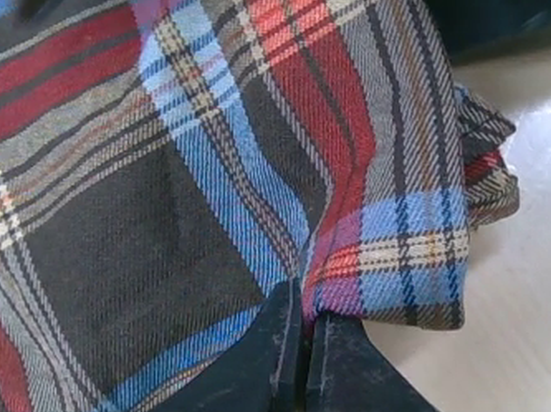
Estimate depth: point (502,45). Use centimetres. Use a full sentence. The depth of point (502,45) is 18.1 centimetres.
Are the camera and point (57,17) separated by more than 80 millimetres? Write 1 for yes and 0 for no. 1
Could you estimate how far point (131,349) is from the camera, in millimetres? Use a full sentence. In this image, the depth of point (131,349) is roughly 173 millimetres.
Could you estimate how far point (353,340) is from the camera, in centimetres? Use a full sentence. Relative to the camera, point (353,340) sits at a depth of 10.5 centimetres.
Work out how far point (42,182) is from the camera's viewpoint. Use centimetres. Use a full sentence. The distance between the lens and point (42,182) is 18.8 centimetres.
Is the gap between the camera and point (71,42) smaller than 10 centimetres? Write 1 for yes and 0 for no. 0
